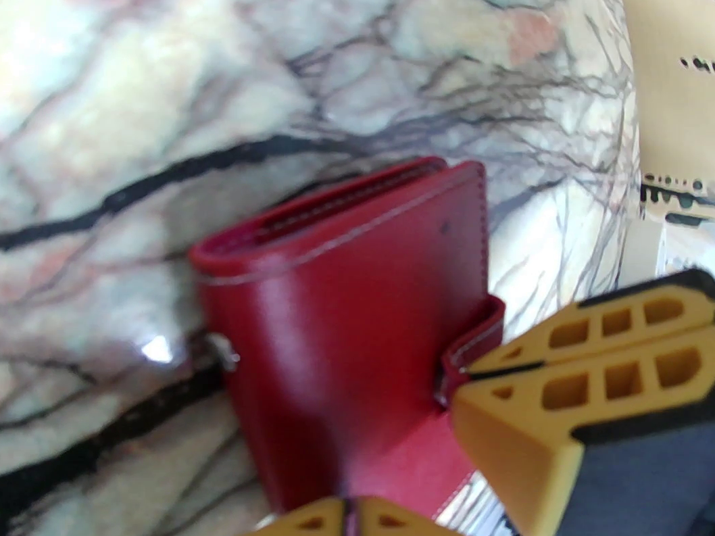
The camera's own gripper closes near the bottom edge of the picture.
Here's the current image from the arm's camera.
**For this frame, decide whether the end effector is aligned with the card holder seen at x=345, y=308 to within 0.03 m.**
nope

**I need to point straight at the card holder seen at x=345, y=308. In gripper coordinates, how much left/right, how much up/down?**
right by 0.004 m, then up by 0.045 m

